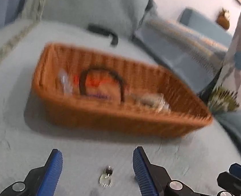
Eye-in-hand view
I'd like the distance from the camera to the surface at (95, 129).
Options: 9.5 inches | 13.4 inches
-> 9.5 inches
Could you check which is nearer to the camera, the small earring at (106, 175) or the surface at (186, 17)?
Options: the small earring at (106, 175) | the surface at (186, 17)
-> the small earring at (106, 175)
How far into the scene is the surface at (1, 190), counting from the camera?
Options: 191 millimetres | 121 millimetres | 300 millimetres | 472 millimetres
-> 121 millimetres
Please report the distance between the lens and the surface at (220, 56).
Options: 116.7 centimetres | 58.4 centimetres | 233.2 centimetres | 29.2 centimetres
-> 58.4 centimetres
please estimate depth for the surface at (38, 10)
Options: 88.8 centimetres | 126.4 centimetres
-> 88.8 centimetres
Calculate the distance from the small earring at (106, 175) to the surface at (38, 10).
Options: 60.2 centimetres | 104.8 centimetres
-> 104.8 centimetres
